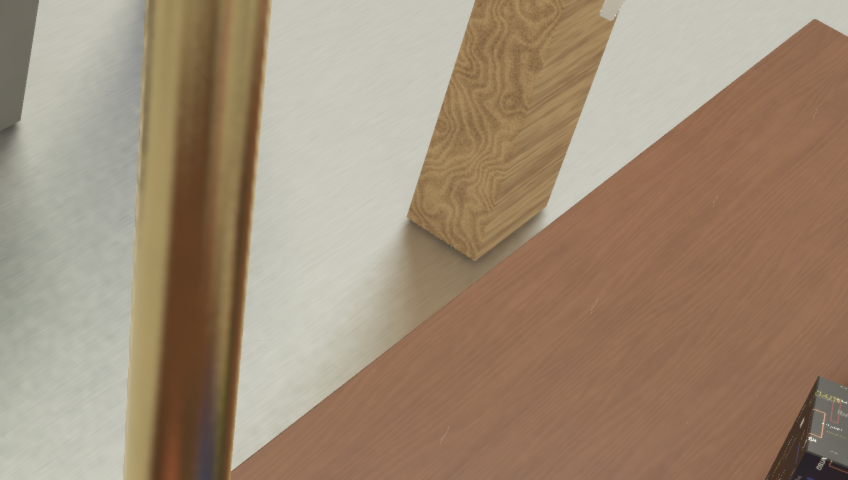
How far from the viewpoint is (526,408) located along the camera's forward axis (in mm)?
1345

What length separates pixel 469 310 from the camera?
141.3 centimetres

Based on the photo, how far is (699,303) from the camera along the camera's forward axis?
1.492 metres

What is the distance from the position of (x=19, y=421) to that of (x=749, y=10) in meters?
1.652

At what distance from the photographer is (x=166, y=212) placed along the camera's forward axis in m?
0.833

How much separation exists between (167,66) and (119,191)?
168.9 centimetres

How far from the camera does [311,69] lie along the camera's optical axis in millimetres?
2792

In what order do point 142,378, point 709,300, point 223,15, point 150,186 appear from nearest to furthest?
1. point 223,15
2. point 150,186
3. point 142,378
4. point 709,300

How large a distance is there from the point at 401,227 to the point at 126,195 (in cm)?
36.6

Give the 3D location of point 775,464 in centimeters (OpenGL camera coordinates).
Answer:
(21.1, -13.5, -114.9)

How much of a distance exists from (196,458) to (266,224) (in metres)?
1.582

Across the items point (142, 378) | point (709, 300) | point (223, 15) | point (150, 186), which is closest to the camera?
point (223, 15)

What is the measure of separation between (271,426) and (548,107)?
564mm

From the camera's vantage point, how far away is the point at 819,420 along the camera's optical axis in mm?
1084

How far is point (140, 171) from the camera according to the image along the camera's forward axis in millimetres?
838

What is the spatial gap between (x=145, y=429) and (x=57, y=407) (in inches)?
49.86

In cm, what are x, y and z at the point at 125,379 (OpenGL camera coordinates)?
(-34.2, -16.0, -219.6)

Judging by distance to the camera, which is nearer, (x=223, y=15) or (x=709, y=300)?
(x=223, y=15)

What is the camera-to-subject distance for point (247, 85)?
80.6 centimetres

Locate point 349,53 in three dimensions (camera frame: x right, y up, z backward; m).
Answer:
(-0.111, 0.277, -2.852)

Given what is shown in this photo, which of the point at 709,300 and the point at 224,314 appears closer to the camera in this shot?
the point at 224,314

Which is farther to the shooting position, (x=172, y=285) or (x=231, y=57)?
(x=172, y=285)

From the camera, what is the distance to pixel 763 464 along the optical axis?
1363 mm
